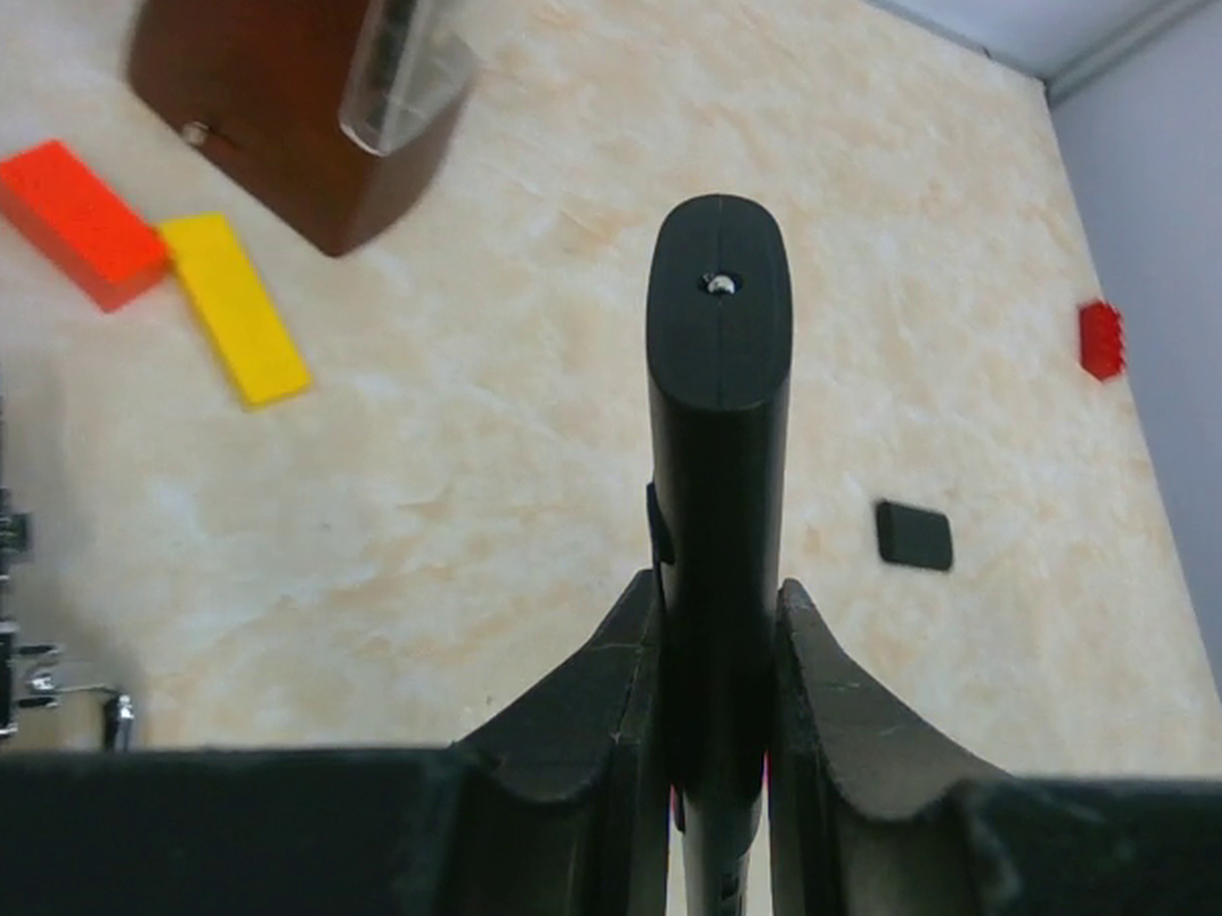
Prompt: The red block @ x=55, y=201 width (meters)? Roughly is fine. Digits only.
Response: 0.03

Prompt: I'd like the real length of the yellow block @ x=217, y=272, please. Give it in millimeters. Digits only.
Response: 75

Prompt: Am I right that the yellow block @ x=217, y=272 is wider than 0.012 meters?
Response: Yes

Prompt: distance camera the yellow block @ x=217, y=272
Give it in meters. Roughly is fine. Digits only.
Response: 0.33

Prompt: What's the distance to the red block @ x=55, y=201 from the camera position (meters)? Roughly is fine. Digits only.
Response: 0.29

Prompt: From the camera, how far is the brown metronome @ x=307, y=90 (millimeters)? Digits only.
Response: 309

